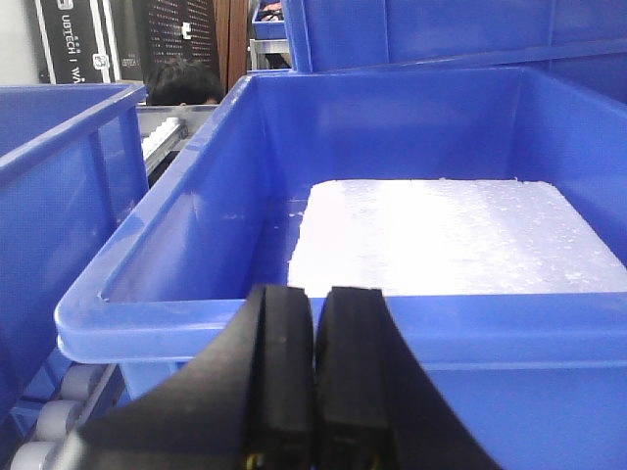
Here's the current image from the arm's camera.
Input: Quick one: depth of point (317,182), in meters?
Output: 0.636
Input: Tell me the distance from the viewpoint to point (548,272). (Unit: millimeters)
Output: 341
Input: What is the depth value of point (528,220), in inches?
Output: 16.3
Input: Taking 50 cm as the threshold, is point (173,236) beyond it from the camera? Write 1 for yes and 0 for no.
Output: 0
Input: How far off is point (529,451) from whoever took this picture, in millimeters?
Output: 196
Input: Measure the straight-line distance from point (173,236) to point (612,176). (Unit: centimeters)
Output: 34.3
